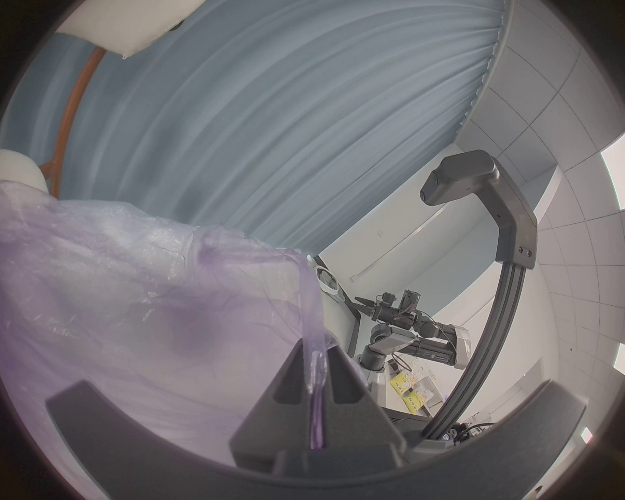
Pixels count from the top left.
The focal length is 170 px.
The range from the camera to the spot at (363, 213) is 2.05 m.
From the lens, the spot at (289, 125) is about 0.51 m away.
Seen from the camera, the spot at (436, 326) lies at a depth of 0.42 m.
